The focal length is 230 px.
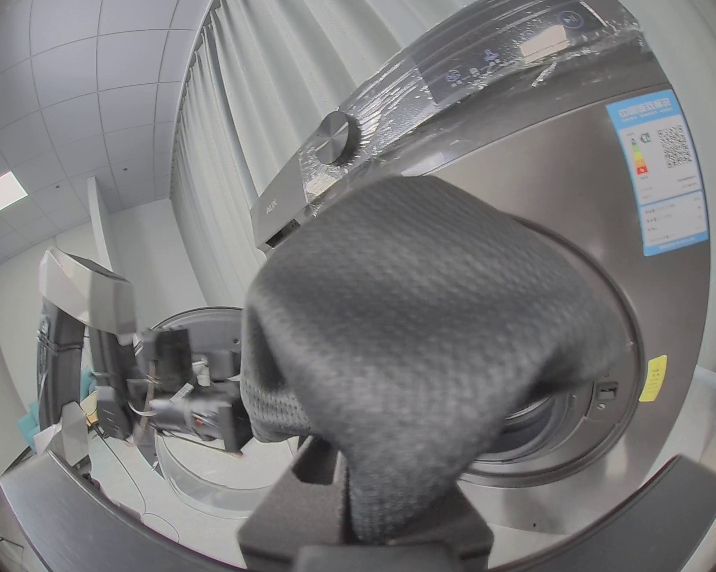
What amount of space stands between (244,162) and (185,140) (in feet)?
5.47

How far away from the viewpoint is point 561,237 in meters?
0.14

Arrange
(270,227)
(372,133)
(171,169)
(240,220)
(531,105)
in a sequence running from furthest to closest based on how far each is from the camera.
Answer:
1. (171,169)
2. (240,220)
3. (270,227)
4. (372,133)
5. (531,105)

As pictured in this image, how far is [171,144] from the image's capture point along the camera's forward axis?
2122 mm

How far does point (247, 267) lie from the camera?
1566 mm

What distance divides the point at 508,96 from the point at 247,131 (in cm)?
129.5

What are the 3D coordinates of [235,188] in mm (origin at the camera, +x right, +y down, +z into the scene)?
(-780, -611, 1270)

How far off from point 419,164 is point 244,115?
1.29 meters

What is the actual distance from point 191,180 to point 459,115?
9.123 ft

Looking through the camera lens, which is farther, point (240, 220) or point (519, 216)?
point (240, 220)

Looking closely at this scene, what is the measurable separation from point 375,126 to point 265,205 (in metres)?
0.26

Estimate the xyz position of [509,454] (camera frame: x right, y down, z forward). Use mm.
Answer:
(211, 240, 242)

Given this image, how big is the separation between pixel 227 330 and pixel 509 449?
46.0 cm

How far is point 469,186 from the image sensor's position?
16.6 cm

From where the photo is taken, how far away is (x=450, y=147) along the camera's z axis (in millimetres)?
160

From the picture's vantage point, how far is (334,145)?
0.21m

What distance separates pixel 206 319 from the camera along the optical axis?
327mm

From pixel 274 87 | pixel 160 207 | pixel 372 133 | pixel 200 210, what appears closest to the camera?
pixel 372 133

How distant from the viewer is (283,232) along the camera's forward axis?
0.36 metres

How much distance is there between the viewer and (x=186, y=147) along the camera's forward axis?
184.2cm

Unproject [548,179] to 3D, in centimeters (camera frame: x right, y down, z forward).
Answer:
(13.9, -7.6, 12.5)

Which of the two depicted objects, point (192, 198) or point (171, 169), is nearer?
point (192, 198)

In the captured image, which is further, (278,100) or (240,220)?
(240,220)
